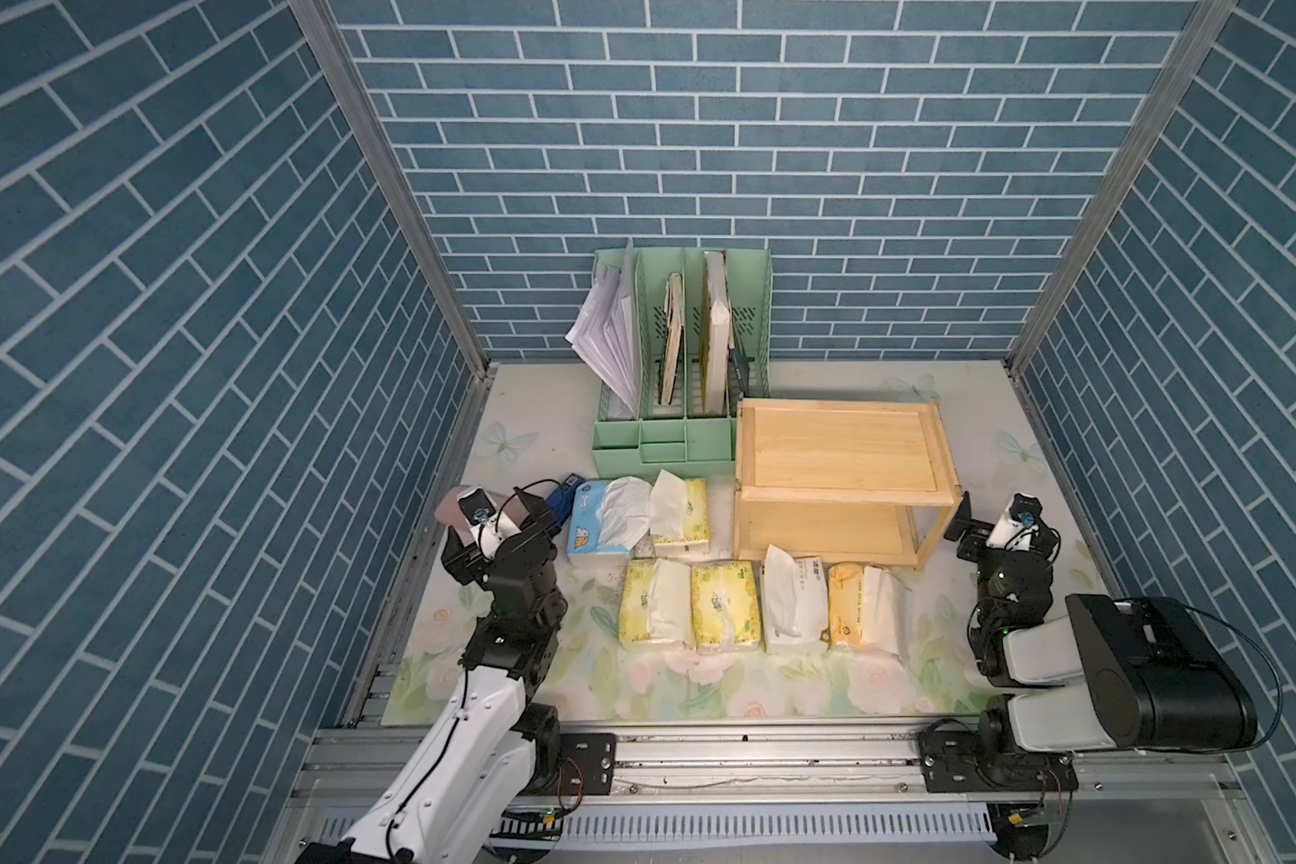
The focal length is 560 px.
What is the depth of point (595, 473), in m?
1.037
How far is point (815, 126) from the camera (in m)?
0.887
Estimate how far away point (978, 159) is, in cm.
93.2
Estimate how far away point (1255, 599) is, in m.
0.713
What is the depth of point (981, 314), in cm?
119.0
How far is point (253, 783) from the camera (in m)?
0.671
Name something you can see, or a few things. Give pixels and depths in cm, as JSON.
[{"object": "yellow lower tissue pack", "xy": [727, 608], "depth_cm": 85.4}, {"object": "green plastic file organizer", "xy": [673, 432], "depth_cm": 102.1}, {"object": "white paper stack", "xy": [605, 330], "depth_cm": 92.3}, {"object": "brown edged book", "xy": [674, 285], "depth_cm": 107.4}]
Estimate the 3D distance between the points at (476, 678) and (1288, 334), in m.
0.989
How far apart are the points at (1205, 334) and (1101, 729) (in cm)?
59.6
